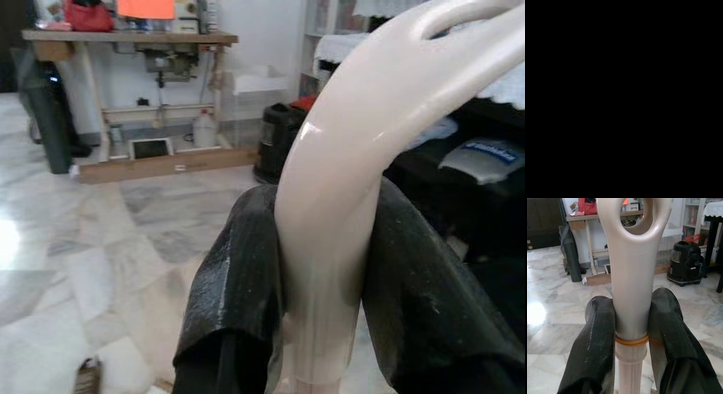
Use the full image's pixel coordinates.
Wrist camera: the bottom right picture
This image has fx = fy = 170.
1. What depth does the camera see the broom handle at pixel 631,280 at?
7.3cm
2. What depth does the camera see the spot at 538,375 at?
93.5cm
3. What depth does the camera see the spot at 566,343 at?
113.2cm
4. What depth does the camera see the spot at 631,246 at?
6.5cm
